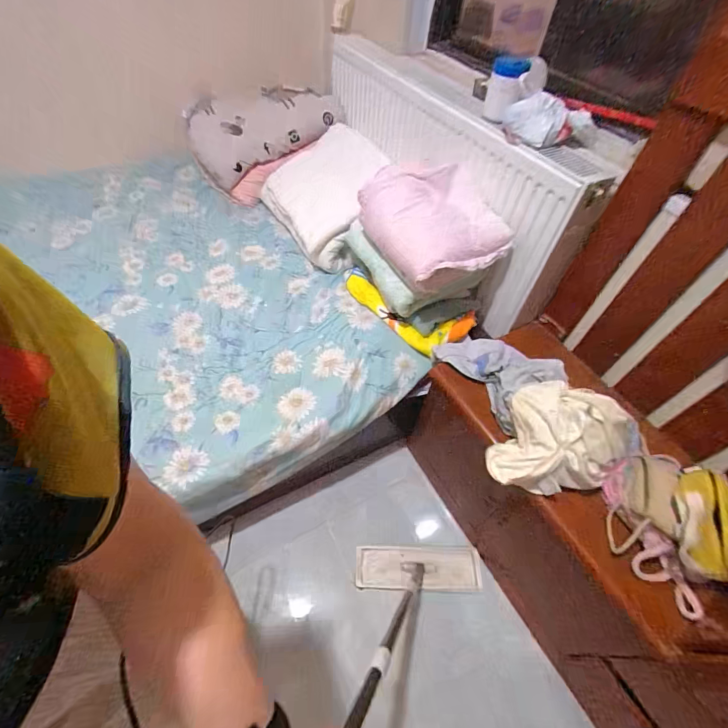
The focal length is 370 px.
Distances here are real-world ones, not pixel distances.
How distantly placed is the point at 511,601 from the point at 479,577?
10.7 centimetres

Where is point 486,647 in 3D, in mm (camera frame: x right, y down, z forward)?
(345, 796, 1038)

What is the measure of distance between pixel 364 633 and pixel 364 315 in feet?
2.941

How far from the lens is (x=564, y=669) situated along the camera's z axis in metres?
0.965

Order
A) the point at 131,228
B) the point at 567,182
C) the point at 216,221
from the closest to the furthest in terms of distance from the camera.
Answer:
the point at 567,182
the point at 131,228
the point at 216,221

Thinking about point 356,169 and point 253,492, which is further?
point 356,169

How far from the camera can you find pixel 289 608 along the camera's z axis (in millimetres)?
1058

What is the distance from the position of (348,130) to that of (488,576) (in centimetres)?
163.2

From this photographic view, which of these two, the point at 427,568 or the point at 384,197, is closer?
the point at 384,197

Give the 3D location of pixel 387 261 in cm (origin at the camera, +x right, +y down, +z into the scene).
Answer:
(6.3, -27.9, 99.9)

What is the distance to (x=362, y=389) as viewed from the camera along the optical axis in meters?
1.015

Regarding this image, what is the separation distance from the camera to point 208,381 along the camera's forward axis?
3.285ft

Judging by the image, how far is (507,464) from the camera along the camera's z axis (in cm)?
76.2

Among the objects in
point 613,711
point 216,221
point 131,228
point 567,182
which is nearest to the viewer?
point 567,182

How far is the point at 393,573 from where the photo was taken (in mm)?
1128

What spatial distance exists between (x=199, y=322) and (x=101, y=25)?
0.666m

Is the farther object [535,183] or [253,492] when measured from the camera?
[253,492]

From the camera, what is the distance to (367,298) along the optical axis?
1152mm

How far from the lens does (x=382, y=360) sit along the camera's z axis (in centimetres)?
104.7

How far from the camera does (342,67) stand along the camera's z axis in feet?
4.095

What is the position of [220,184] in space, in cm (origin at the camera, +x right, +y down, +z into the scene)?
(-57.8, -72.4, 148.5)

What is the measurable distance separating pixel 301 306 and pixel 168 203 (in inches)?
31.27

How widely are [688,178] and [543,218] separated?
0.870 feet
